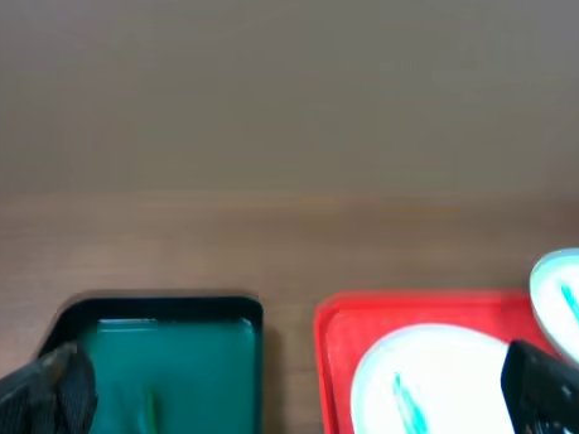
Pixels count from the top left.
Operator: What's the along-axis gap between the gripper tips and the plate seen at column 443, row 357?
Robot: 218 mm
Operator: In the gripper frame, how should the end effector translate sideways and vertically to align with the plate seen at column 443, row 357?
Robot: 136 mm right and 216 mm down
